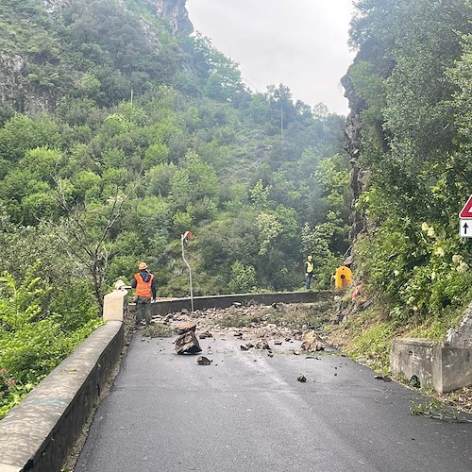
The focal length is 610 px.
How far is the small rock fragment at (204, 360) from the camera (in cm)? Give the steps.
Opposite edges: (197, 360), (212, 361)
True size ≈ 29.9 cm
Size in the image = √((212 - 197)² + (361 - 360)²) = 15 px
Depth = focal length × true size / size in the image = 610 × 29.9 / 15 = 1215.9 cm
